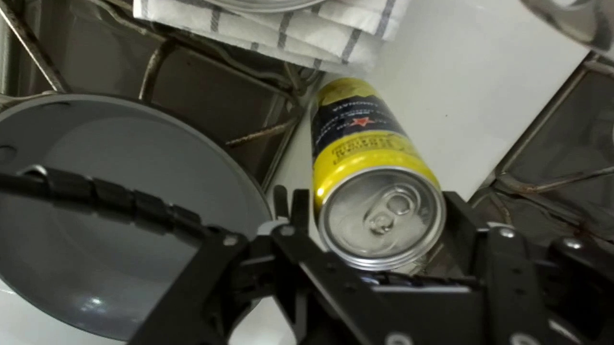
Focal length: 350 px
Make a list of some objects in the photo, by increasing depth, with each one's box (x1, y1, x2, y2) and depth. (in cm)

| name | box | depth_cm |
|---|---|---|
| white checkered towel | [133, 0, 410, 74] | 19.2 |
| metal stove grate | [0, 0, 321, 189] | 26.6 |
| gray frying pan | [0, 94, 271, 340] | 29.1 |
| metal stove grate | [472, 54, 614, 250] | 29.8 |

